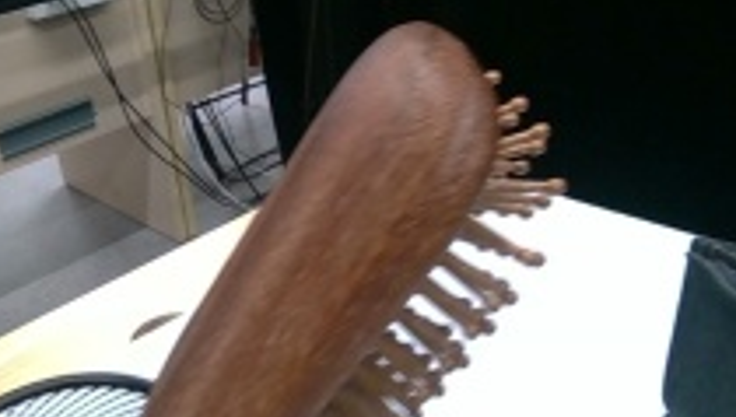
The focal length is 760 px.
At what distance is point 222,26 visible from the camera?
1.639 meters

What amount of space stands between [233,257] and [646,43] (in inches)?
47.85

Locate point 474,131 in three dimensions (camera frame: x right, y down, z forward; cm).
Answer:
(1.6, -1.2, 12.8)

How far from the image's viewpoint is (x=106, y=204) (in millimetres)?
1919

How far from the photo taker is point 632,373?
1.238 ft

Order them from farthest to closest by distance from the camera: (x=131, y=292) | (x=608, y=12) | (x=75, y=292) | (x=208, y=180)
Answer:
(x=208, y=180) > (x=75, y=292) > (x=608, y=12) > (x=131, y=292)

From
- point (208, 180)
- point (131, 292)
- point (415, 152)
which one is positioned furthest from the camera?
point (208, 180)

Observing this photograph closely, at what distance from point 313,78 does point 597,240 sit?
100.8cm

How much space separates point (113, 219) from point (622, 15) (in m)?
1.219

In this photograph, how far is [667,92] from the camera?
1273 millimetres

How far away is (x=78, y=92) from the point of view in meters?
1.430

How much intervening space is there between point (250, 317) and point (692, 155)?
1.260 metres

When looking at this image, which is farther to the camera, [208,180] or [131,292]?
[208,180]

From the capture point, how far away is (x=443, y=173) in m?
0.128

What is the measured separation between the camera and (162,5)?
4.952ft

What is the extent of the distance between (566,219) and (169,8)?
1.216 metres

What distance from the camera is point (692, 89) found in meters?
1.243

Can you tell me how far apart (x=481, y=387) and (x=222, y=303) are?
0.786ft

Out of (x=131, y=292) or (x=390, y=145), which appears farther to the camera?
(x=131, y=292)

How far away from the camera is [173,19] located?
1541mm

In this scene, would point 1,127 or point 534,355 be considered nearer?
point 534,355

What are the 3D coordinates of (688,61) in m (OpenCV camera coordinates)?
(0.463, -0.217, 1.232)

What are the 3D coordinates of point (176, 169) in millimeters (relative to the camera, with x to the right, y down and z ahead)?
(-424, -86, 1644)
